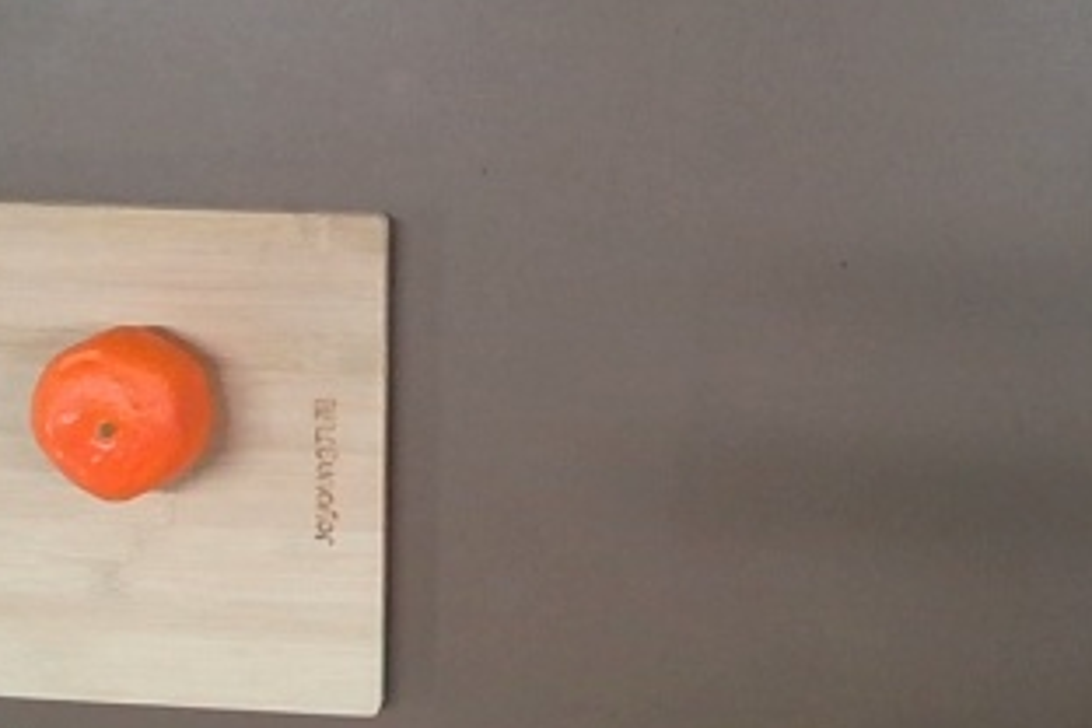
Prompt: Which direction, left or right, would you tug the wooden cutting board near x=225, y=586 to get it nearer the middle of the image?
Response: Right.

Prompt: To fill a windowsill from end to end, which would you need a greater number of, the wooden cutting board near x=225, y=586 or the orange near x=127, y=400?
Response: The orange.

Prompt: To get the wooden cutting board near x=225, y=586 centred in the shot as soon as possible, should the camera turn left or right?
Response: Left.

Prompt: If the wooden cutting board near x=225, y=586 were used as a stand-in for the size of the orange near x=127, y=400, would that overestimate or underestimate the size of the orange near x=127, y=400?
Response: Overestimate.

